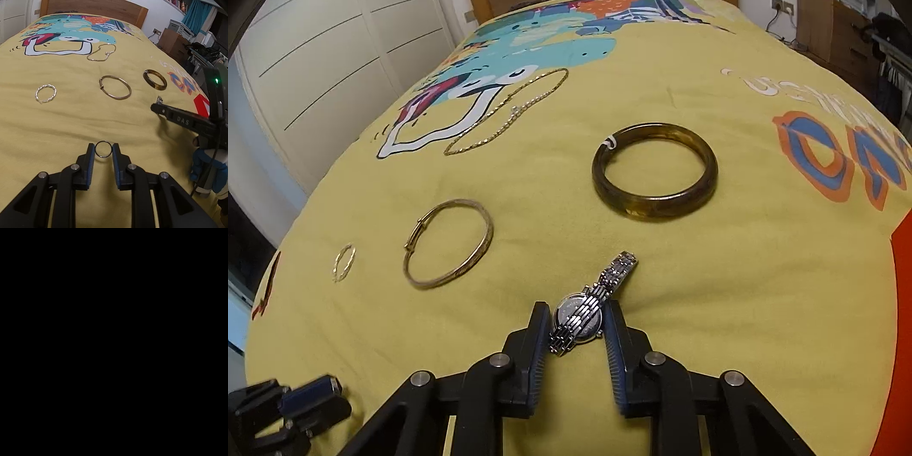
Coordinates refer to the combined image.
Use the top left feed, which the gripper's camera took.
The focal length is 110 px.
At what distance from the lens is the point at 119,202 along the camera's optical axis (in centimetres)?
9.9

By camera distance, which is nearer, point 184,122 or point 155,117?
point 184,122

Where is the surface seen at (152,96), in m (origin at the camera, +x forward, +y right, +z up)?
(0.232, 0.088, 0.041)

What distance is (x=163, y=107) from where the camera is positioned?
18.5cm

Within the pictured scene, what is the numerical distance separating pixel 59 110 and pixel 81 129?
4.6 centimetres

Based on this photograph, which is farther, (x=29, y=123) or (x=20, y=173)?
(x=29, y=123)

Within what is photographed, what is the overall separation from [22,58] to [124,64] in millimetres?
306

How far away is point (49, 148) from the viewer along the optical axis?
11.1 centimetres

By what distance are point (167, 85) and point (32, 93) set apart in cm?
34.2

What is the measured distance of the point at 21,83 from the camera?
0.148 metres

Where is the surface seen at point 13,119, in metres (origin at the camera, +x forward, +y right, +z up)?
(0.109, -0.150, -0.007)

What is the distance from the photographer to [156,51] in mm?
660

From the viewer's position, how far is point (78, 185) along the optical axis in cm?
5.9

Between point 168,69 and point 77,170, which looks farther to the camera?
point 168,69

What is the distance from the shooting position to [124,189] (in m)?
0.062

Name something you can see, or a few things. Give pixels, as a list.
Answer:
- thin gold bangle (115,86)
- thin black ring (103,149)
- twisted silver bracelet (45,93)
- gold chain (102,52)
- chunky amber bangle (155,80)

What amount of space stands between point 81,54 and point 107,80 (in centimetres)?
12.5

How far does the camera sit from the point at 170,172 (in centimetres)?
13.6
